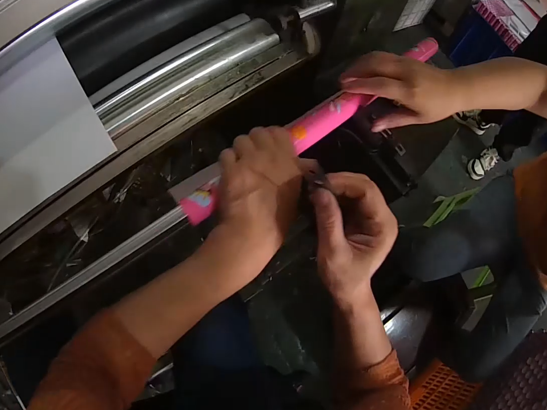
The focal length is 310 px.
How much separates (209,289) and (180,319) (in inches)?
1.55

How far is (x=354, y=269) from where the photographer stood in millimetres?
255

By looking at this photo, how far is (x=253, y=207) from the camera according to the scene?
0.887ft

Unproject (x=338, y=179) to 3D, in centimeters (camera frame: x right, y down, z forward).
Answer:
(5.3, -2.0, 24.5)

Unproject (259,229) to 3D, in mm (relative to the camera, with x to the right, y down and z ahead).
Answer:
(-12, 21, 272)

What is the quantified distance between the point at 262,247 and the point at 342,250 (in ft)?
0.240

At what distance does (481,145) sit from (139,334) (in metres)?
1.725

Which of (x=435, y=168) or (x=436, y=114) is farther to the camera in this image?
(x=435, y=168)

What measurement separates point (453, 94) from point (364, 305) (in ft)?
0.854

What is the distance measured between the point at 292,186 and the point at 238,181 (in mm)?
54

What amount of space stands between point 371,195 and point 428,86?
0.172 m

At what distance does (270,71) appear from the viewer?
367 millimetres

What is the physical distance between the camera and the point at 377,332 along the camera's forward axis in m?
0.309

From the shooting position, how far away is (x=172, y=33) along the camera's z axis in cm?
38.4

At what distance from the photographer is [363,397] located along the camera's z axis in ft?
1.044

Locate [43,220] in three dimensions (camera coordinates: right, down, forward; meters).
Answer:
(-0.254, 0.024, 0.275)

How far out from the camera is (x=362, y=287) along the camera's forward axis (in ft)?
0.882

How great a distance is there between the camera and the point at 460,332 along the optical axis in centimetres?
89.6

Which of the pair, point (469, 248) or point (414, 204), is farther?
point (414, 204)

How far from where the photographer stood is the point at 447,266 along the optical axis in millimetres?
682

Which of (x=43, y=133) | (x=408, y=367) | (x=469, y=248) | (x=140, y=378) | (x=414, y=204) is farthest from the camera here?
(x=414, y=204)

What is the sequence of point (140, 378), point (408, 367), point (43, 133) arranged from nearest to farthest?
1. point (140, 378)
2. point (43, 133)
3. point (408, 367)

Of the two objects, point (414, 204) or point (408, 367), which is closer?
point (408, 367)
